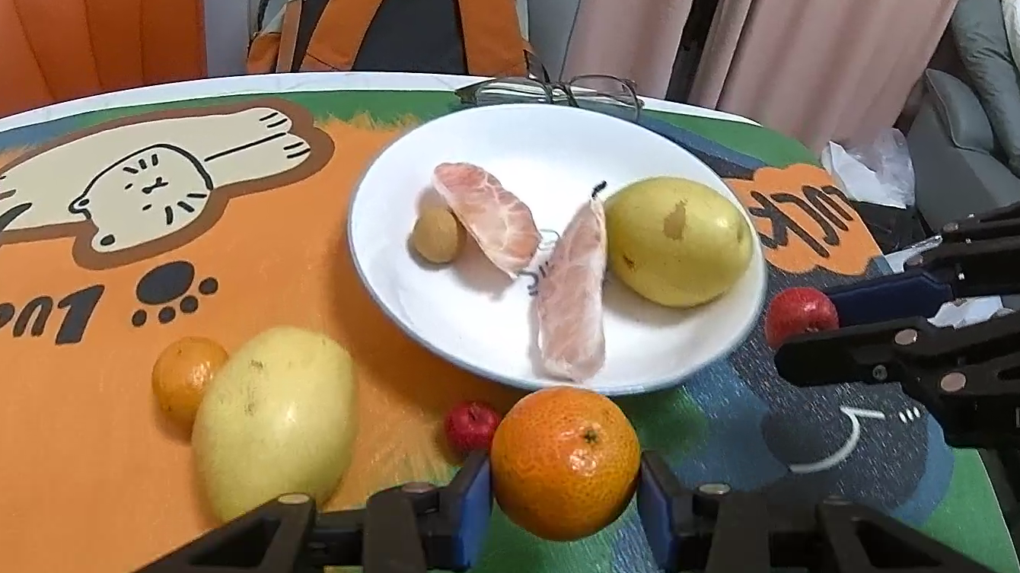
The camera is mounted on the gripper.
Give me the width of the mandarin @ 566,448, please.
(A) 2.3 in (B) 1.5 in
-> B
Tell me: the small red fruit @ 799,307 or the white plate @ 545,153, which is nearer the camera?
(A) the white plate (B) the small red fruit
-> B
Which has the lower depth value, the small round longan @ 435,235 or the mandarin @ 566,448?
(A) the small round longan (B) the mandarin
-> B
